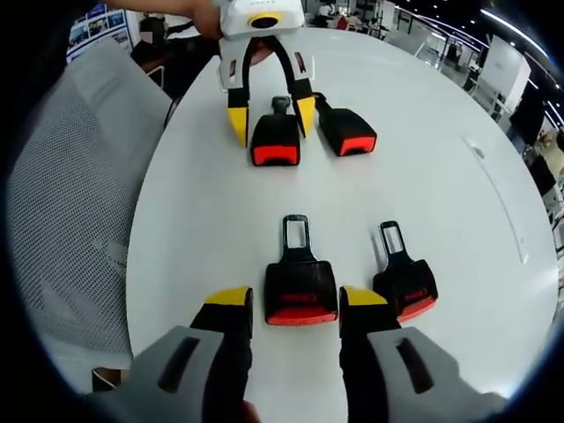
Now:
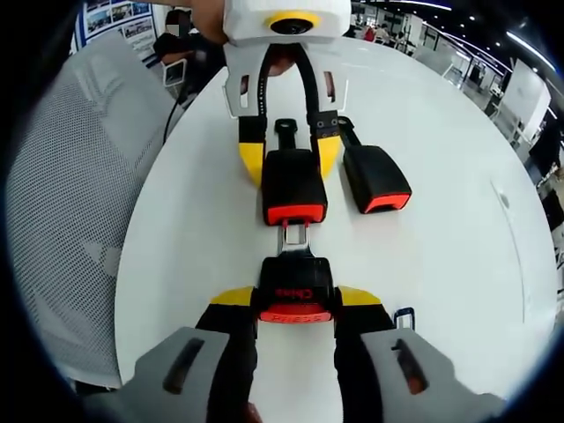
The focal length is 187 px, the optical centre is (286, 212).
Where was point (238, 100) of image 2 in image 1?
[228, 78]
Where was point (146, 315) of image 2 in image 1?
[152, 265]
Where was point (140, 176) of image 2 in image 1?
[142, 157]
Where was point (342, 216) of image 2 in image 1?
[322, 162]
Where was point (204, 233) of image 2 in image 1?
[205, 185]
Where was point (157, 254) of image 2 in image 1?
[163, 210]
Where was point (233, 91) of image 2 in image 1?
[224, 72]
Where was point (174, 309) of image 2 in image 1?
[180, 252]
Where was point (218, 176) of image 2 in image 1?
[213, 144]
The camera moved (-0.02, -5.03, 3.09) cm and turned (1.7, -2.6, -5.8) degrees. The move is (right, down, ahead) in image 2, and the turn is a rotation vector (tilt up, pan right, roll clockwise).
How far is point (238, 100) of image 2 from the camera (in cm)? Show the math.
Same point in image 1: (228, 78)
Lens distortion: too large to triangulate
Depth by eye: about 12.0 cm
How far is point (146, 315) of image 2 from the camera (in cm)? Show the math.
Same point in image 1: (152, 265)
Lens distortion: too large to triangulate
Depth by eye: about 11.3 cm
